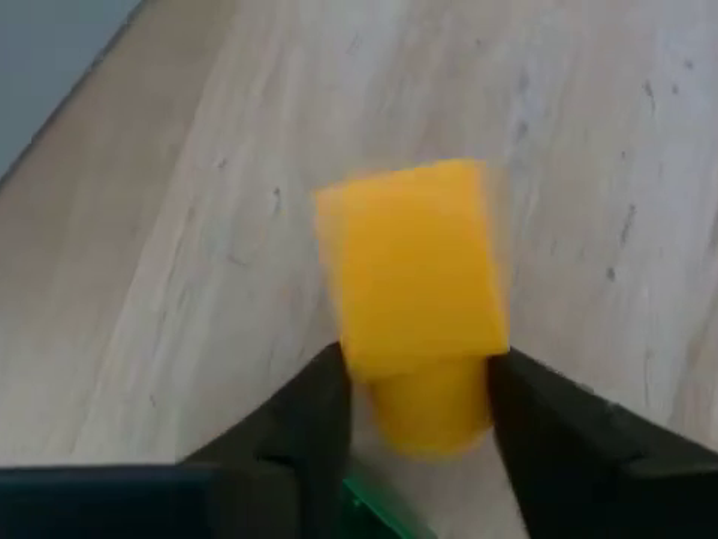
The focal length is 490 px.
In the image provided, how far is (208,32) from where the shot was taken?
13.5 centimetres

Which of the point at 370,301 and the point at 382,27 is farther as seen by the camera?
the point at 382,27

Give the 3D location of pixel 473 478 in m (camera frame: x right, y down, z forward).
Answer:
(0.029, 0.053, 0.120)

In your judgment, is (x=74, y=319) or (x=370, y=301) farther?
(x=74, y=319)

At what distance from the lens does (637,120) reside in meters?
0.131

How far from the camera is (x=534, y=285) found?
126mm

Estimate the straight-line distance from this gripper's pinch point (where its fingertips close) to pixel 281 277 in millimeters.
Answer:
41

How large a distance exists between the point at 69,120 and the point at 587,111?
5.54 inches

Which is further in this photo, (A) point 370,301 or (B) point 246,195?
(B) point 246,195

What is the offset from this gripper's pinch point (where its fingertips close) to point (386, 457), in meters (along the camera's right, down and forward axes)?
(-0.006, 0.027, 0.012)

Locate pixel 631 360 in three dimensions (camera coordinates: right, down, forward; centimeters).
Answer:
(7.1, 2.4, 12.3)

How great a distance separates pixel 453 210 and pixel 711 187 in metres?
0.083

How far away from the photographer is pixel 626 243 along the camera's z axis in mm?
127

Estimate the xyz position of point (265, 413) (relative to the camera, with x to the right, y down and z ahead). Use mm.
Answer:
(-14, 22, 72)

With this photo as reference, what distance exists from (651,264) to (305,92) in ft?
0.339

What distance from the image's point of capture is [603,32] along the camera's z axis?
134mm

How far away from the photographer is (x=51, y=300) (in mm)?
127

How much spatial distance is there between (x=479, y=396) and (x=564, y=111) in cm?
8.2

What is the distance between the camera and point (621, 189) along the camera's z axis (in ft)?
0.421

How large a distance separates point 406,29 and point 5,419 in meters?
0.147

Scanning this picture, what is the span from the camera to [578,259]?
0.414ft

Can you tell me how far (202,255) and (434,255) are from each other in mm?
64

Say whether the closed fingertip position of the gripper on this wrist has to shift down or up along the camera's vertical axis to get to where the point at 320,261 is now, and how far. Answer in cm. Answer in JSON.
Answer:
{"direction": "up", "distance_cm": 2.2}

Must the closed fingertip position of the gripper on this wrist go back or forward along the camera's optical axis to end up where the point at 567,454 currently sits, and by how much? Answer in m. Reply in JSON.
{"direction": "back", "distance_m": 0.041}

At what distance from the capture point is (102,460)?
12.2 cm
